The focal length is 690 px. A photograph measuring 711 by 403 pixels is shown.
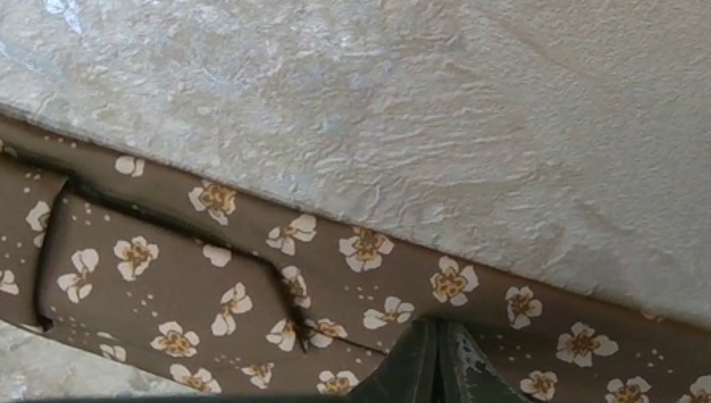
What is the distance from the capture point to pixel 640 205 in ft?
0.42

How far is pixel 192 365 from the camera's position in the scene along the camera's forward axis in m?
0.17

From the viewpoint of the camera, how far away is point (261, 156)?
0.460 feet

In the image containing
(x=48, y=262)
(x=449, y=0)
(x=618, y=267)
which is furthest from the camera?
(x=48, y=262)

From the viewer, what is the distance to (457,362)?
112mm

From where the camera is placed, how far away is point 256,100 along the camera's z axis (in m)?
0.13

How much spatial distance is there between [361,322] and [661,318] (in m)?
0.06

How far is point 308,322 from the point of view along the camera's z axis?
6.23 inches

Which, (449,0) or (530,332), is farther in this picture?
(530,332)

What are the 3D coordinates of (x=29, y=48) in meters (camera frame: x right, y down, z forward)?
(-0.062, -0.030, 0.139)

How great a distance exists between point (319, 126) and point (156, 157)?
0.119 feet

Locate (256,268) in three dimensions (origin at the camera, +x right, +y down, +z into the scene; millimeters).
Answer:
(-20, 14, 151)

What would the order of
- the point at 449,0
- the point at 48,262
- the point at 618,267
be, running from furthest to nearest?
the point at 48,262 > the point at 618,267 > the point at 449,0

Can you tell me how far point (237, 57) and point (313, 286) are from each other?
0.05m

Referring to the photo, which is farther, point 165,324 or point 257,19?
point 165,324

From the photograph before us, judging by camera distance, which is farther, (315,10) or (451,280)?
(451,280)

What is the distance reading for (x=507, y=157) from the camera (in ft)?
0.42

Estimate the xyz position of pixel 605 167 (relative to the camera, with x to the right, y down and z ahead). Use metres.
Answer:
(0.047, -0.006, 0.124)

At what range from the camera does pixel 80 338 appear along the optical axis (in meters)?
0.17

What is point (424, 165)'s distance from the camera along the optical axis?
0.13m

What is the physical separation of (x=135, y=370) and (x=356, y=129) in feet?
0.30

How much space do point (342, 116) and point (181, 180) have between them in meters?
0.04

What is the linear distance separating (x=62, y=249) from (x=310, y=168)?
0.06 meters
